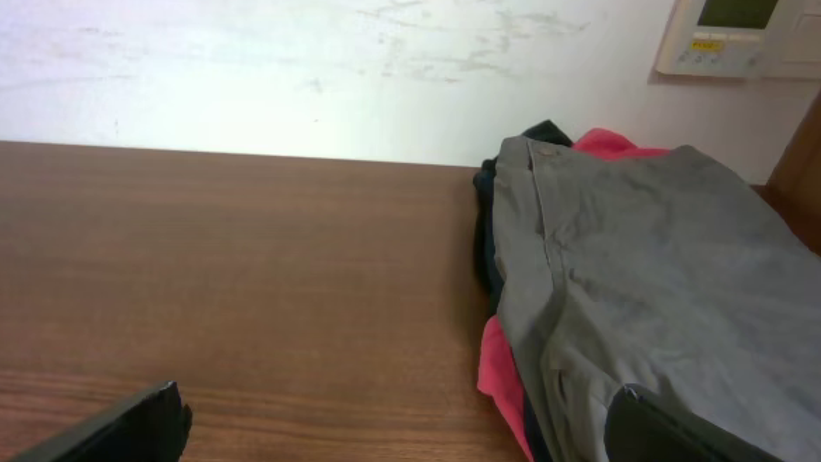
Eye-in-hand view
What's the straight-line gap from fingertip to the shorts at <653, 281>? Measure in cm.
26.5 centimetres
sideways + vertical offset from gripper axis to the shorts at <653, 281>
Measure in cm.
16.8 centimetres right; 7.9 centimetres down
